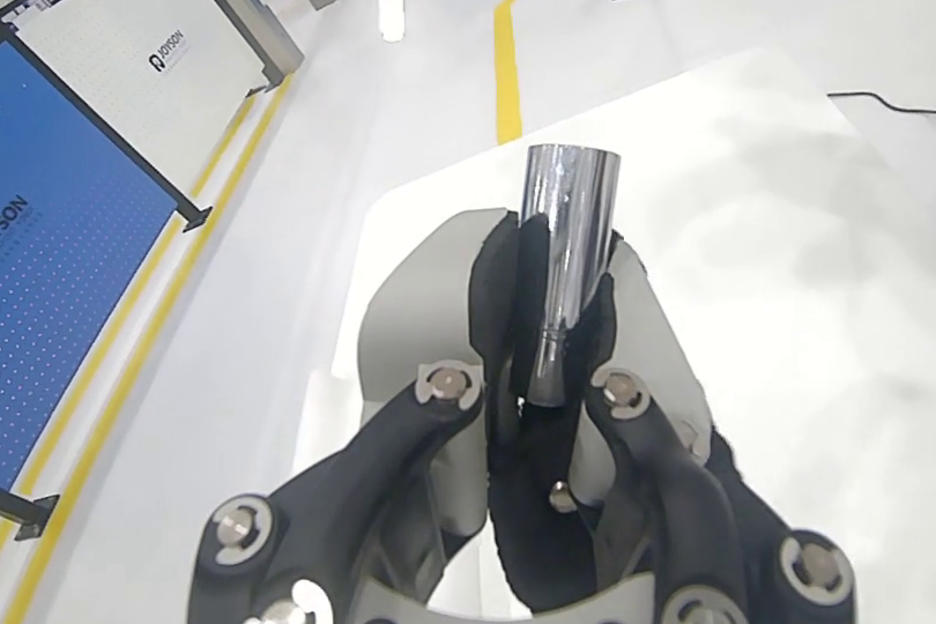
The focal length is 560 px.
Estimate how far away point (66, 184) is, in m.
2.189
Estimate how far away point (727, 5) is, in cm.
201.7
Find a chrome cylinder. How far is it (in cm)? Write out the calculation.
Pixel: (570, 187)
Opposite edges: (545, 406), (575, 145)
Apparent size = √((575 − 545)² + (406 − 145)²) = 263 px
Physical size ≈ 5.1 cm
Distance from the camera = focal length × physical size / apparent size = 560 × 5.1 / 263 = 10.9 cm
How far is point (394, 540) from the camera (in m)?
0.075
